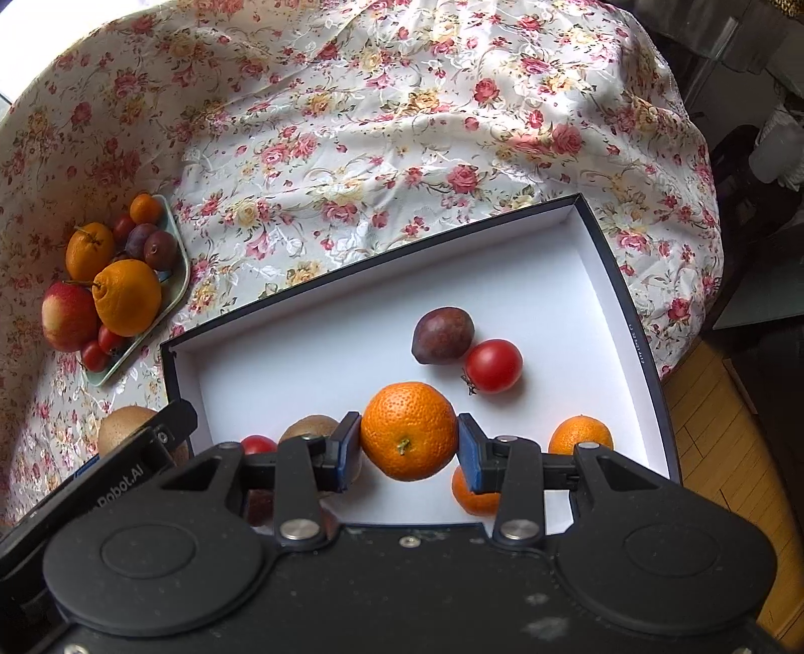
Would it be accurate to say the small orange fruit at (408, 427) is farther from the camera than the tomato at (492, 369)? no
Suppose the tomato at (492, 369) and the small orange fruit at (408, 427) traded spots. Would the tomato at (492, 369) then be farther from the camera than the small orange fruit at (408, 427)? no
